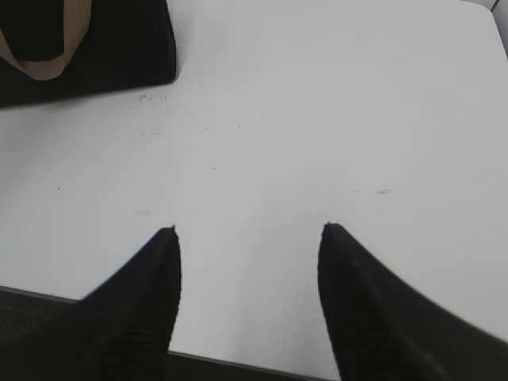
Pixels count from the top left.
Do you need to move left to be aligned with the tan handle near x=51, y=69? Yes.
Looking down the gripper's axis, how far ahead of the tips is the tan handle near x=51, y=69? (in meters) 0.320 meters.
